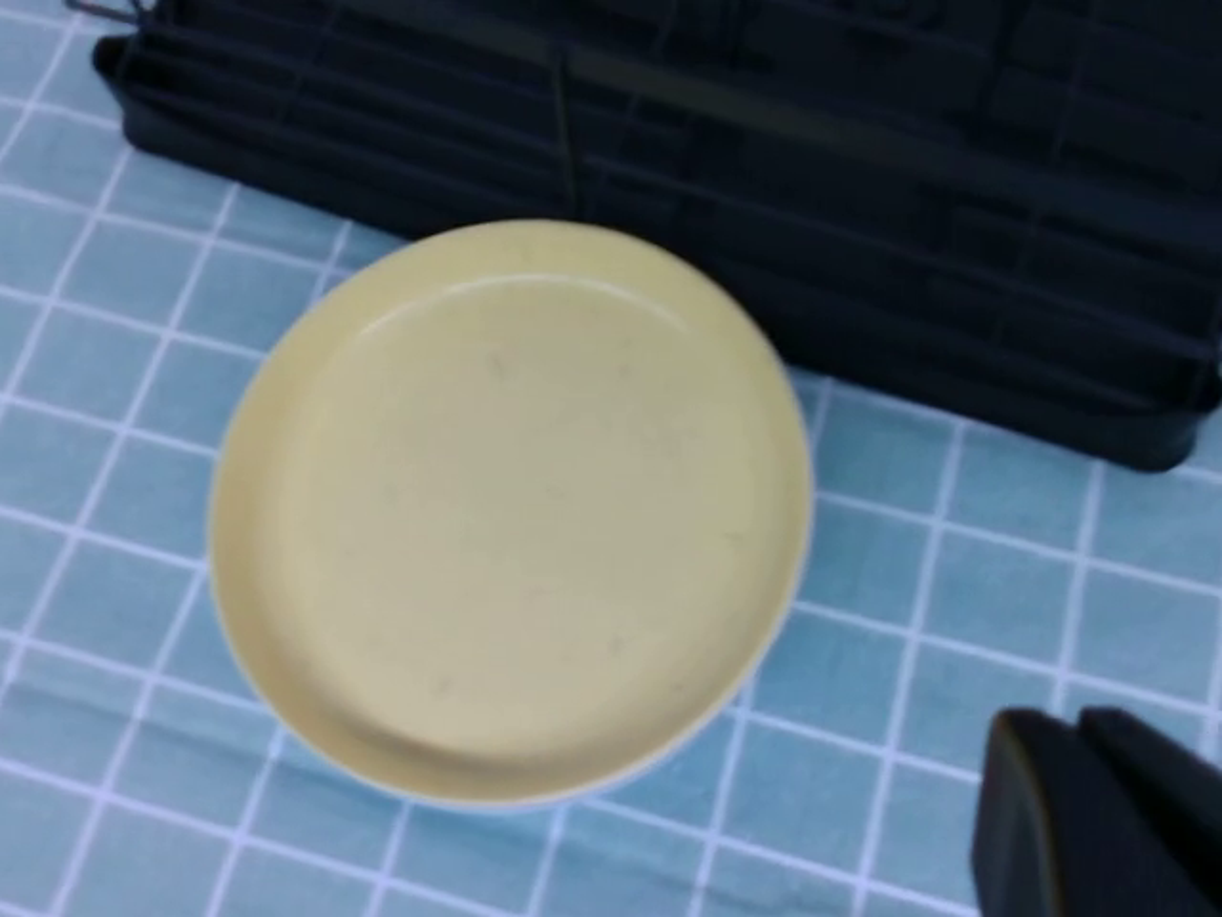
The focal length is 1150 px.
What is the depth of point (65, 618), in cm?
42.3
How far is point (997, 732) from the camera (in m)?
0.109
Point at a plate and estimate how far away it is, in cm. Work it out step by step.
Position in the image: (510, 520)
Opposite edges: (277, 710), (744, 315)
Span in the image = sqrt((744 - 277)^2 + (710 - 315)^2) = 612 px
Actual span: about 20.1 cm
Distance from the camera = focal length * actual span / span in the image = 1150 * 20.1 / 612 = 37.8 cm
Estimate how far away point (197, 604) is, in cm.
42.1
